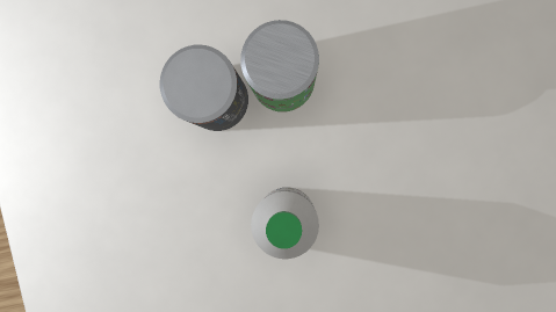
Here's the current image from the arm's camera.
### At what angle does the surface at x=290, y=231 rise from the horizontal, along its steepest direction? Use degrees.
0

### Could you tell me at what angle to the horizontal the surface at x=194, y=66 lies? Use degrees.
0

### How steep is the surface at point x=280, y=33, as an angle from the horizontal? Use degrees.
0

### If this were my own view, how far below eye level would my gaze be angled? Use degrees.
88

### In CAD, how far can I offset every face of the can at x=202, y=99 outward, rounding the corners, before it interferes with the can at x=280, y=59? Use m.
0.006

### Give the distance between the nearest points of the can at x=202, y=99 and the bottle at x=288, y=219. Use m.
0.079

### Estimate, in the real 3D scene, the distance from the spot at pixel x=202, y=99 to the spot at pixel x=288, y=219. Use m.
0.124

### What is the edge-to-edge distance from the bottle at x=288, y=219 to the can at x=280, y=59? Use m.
0.079

